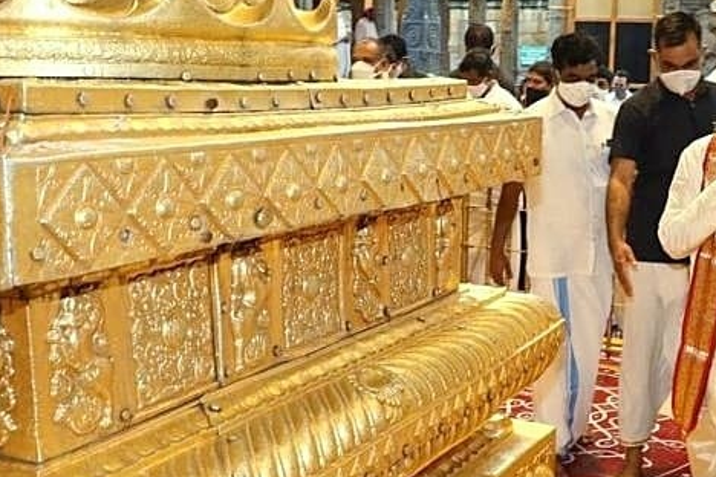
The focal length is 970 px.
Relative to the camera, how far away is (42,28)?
1.27m

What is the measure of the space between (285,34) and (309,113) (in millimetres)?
181

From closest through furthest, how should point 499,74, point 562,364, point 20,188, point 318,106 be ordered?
1. point 20,188
2. point 318,106
3. point 562,364
4. point 499,74

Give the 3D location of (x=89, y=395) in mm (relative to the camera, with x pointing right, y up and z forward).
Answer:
(-324, -191, 1242)

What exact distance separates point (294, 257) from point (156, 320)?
0.31 meters

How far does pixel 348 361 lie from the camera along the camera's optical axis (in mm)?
1633

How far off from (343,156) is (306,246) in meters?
0.22

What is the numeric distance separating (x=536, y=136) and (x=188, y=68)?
956 millimetres

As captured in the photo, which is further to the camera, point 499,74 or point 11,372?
point 499,74

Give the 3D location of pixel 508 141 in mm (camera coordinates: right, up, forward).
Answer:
(311, 200, 1979)

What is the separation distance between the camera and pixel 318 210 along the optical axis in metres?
1.40

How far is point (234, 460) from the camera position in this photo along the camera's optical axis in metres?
1.32

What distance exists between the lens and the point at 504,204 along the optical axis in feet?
14.3

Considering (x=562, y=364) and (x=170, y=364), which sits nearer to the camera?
(x=170, y=364)

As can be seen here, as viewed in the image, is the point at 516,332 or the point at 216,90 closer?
the point at 216,90

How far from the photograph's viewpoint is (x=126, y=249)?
1.10 m

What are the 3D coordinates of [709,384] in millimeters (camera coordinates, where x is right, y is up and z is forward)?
(1133, -472, 3041)

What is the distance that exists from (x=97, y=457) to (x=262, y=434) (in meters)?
0.24

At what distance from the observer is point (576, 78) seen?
4.02 metres

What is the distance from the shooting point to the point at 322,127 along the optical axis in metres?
1.43

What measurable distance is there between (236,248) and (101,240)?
40 centimetres

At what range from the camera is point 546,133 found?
4.00 metres

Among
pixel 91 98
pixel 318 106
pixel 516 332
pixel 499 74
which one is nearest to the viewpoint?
pixel 91 98
